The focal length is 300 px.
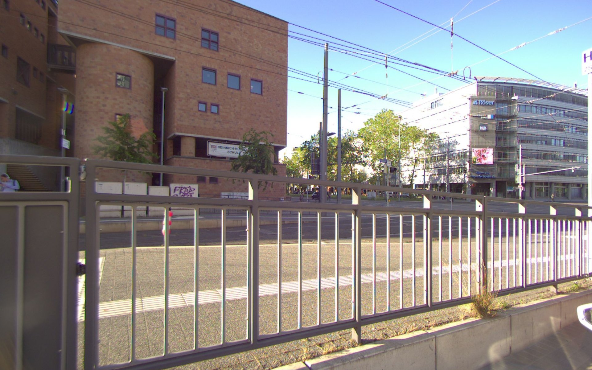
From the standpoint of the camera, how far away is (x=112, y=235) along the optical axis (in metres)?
9.06

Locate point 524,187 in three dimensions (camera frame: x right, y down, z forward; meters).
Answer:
(51.07, 0.05, 68.43)

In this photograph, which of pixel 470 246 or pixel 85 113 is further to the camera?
pixel 85 113

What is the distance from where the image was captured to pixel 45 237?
8177mm

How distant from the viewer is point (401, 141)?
61.6 metres

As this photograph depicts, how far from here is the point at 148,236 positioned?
27.5ft

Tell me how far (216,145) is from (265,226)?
20.7 metres

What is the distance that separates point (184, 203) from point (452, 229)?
35.8ft

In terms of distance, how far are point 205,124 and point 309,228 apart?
72.4ft

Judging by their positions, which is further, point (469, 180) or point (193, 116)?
point (469, 180)

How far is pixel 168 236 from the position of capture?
8.53m

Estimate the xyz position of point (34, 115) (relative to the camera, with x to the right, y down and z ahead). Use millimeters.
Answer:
(-26731, -7011, 30837)

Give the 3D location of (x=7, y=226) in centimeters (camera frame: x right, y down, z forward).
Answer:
(-801, 104, 837)

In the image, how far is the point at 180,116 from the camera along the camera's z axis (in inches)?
1111

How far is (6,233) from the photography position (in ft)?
27.4

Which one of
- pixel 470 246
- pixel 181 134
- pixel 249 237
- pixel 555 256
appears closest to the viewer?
pixel 555 256

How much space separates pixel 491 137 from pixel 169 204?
7120 cm

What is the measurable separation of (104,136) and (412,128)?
55.4 meters

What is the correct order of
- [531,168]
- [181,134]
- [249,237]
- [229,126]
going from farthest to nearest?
[531,168] → [229,126] → [181,134] → [249,237]

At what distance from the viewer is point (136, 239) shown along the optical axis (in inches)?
321

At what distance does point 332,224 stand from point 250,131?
22.3m

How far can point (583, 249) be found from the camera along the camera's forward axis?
3.89 meters

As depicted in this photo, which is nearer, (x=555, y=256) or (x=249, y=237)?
(x=555, y=256)
